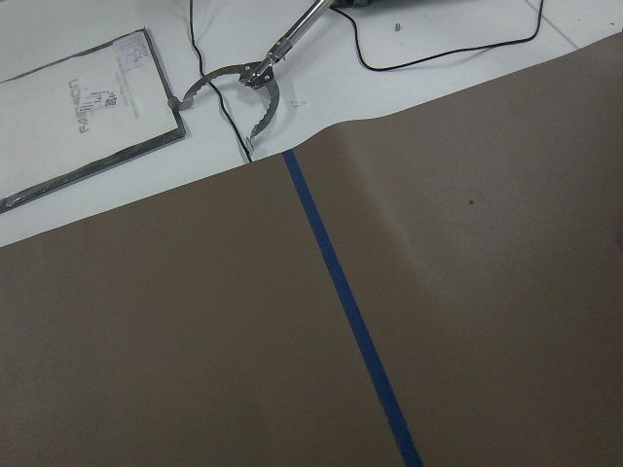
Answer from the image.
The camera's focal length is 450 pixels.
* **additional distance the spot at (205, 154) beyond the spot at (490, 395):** 29 cm
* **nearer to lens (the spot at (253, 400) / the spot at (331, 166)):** the spot at (253, 400)
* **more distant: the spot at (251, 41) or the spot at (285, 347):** the spot at (251, 41)
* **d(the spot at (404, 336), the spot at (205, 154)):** 37 cm
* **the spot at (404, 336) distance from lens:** 31 cm
